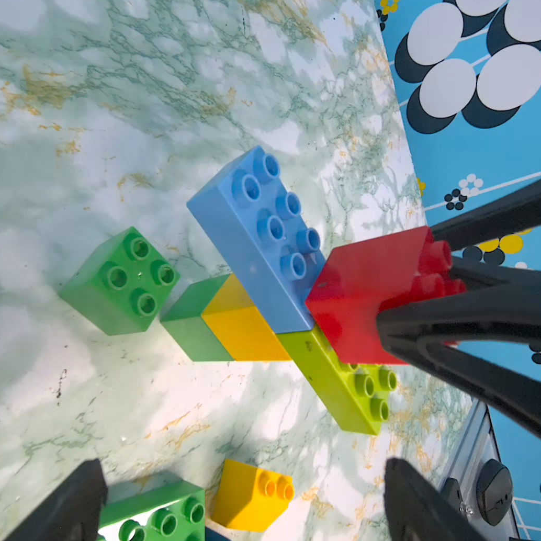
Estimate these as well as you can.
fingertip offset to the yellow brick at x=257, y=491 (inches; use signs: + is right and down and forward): 0.5, 3.8, 2.4
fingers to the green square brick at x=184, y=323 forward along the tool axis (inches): 3.7
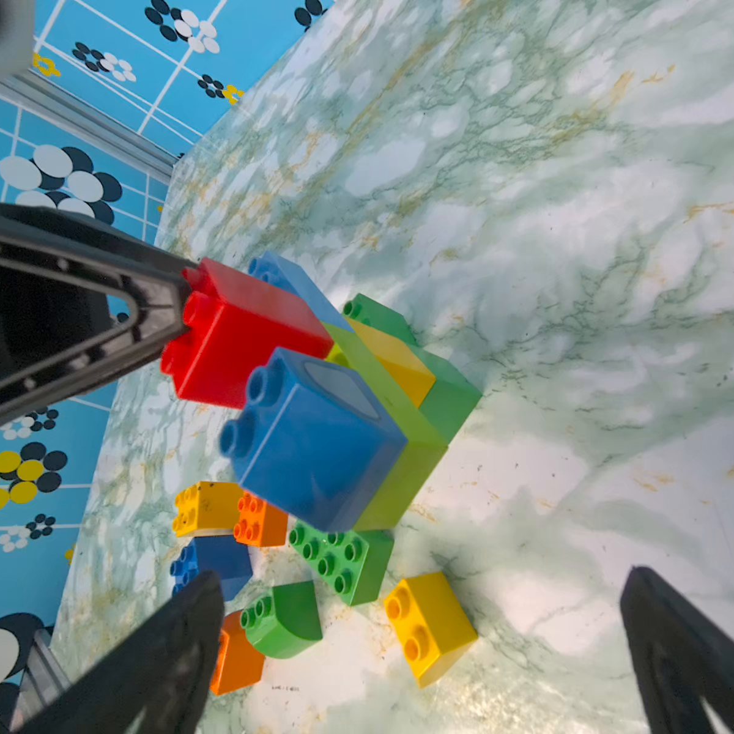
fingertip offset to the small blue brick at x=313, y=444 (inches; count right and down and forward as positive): -1.0, -1.0, 0.8
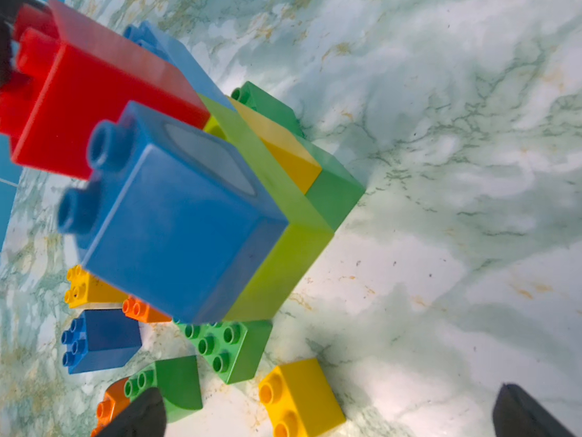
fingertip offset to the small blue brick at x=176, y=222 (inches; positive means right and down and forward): -1.2, -2.1, 0.0
